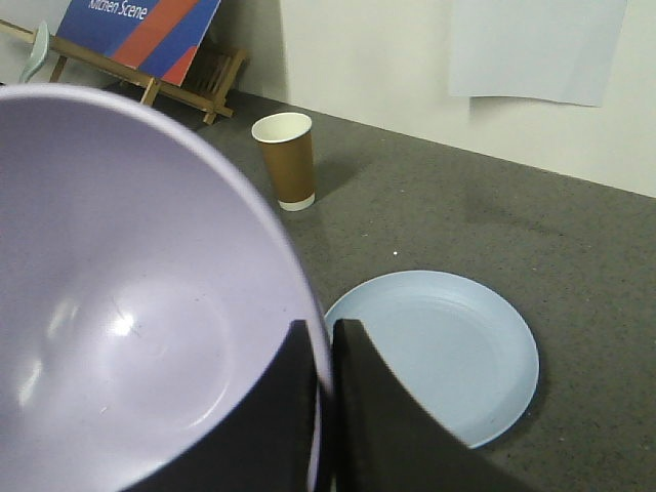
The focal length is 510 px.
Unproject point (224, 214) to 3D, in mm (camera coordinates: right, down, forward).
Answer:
(-29, -4, 139)

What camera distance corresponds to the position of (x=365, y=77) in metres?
0.906

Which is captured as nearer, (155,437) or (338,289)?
(155,437)

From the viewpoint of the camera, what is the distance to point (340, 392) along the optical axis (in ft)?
0.301

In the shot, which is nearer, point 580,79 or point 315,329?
point 315,329

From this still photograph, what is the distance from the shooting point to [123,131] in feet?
0.398

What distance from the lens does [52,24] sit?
45.06 inches

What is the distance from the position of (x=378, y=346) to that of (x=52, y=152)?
1.487 feet

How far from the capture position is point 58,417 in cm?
15.5

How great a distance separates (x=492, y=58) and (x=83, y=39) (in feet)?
2.765

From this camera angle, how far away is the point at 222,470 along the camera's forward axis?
0.202ft

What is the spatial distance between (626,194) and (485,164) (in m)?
0.198

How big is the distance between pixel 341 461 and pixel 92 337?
0.345ft

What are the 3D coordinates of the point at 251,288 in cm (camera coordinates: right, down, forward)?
(-2.3, 1.8, 14.8)

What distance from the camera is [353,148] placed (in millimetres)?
904

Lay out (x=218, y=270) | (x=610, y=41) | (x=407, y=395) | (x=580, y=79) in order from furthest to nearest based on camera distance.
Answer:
1. (x=580, y=79)
2. (x=610, y=41)
3. (x=218, y=270)
4. (x=407, y=395)

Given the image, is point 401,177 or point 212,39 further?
point 212,39

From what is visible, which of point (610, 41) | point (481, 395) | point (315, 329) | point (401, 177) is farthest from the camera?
point (401, 177)

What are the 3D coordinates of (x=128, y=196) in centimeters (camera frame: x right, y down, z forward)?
(-5.6, -0.9, 14.3)

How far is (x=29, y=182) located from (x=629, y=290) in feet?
1.953

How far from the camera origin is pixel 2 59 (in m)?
1.149

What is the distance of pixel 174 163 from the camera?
130 millimetres

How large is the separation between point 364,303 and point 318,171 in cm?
33.7
